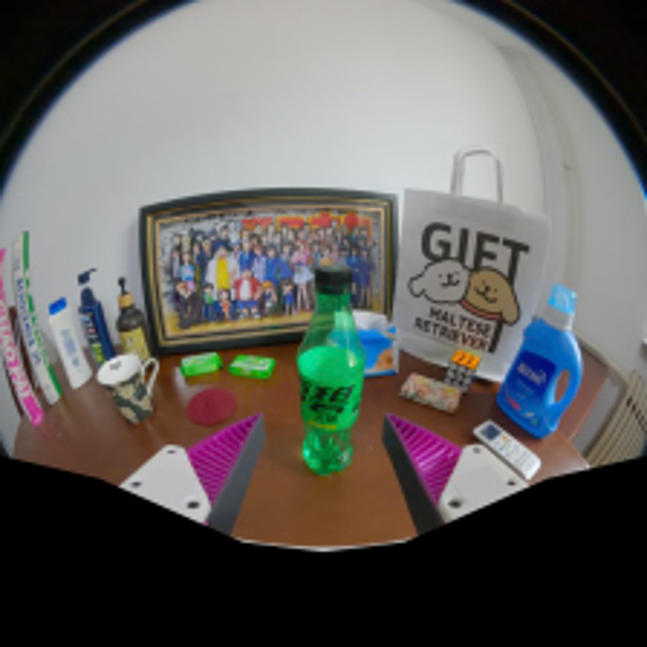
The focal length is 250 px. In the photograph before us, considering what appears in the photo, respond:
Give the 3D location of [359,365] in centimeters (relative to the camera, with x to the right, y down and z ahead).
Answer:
(3.1, 3.7, 21.8)

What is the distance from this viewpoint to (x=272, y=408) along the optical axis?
39.0 centimetres

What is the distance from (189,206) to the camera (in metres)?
0.45

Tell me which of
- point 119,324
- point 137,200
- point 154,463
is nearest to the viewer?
point 154,463

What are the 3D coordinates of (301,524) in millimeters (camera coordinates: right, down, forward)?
(-24, 222, 210)

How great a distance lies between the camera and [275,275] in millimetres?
550

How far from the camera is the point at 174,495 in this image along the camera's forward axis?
0.06 metres

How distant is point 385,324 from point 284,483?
1.063 ft

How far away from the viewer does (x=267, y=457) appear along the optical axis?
299 mm

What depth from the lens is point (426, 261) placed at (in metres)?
0.46

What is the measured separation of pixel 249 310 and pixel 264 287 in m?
0.06

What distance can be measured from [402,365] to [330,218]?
1.212ft

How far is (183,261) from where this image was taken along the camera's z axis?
48.7 cm

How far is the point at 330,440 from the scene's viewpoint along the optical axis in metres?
0.24

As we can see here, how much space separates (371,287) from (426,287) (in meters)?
0.17

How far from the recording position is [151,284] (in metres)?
0.46

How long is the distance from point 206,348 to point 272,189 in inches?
15.06

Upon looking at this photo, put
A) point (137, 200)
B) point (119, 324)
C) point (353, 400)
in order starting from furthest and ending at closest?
point (137, 200) → point (119, 324) → point (353, 400)

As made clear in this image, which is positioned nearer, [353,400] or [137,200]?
[353,400]

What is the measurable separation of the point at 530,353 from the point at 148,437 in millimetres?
621

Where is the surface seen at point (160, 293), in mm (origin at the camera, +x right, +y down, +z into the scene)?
(-371, -67, 483)

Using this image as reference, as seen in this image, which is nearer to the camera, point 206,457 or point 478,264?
point 206,457

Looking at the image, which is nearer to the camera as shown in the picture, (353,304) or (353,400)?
(353,400)
